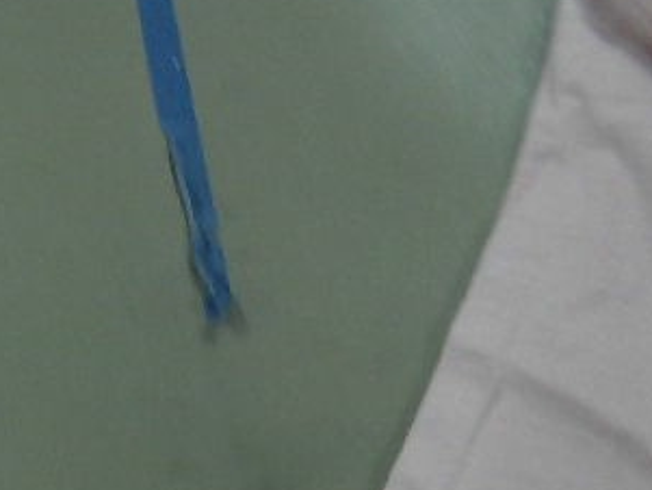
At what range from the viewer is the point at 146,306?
0.24 meters

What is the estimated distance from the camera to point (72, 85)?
0.903 feet

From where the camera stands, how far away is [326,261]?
24.4 cm

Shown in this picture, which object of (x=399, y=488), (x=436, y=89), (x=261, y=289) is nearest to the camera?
(x=399, y=488)

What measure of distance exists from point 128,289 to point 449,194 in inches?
3.17

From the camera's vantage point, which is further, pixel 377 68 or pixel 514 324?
pixel 377 68

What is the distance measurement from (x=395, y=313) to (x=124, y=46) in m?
0.11

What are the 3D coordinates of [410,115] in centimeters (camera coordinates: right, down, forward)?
(2.1, -3.2, 26.1)

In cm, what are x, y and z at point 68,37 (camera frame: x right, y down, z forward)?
(-7.2, -5.8, 28.3)

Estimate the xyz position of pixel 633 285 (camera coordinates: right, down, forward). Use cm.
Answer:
(6.8, 0.9, 23.4)

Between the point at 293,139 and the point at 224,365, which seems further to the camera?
the point at 293,139

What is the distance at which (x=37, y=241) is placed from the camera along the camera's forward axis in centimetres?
25.3

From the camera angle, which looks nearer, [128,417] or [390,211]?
[128,417]

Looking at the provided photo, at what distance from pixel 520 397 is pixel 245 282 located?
0.07 metres

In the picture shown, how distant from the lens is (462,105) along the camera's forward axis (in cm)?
26.1

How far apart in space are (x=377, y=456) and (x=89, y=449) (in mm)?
66

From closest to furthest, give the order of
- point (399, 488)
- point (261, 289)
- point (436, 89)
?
point (399, 488) < point (261, 289) < point (436, 89)

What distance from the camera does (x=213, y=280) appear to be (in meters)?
0.24

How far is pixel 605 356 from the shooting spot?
22.7 cm

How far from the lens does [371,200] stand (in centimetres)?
25.1

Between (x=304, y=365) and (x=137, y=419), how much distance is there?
41mm

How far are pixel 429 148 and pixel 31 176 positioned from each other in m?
0.10

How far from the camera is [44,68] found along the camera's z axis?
0.915 feet
